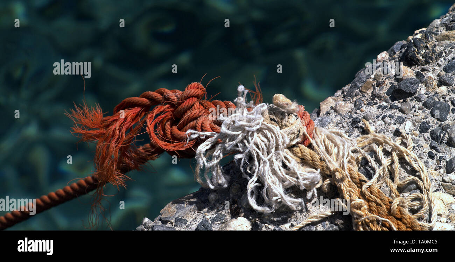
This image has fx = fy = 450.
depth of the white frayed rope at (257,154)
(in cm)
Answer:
66.5 centimetres.
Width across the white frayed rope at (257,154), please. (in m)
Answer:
0.210 metres.
